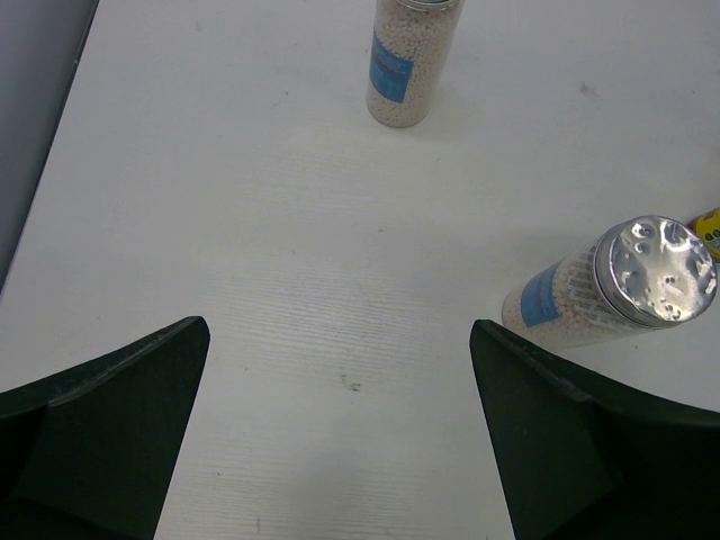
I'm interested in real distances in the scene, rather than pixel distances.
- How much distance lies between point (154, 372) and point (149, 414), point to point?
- 1.0cm
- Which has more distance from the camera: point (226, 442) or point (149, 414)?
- point (226, 442)
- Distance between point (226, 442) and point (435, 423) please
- 15.6cm
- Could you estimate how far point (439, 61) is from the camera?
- 32.5cm
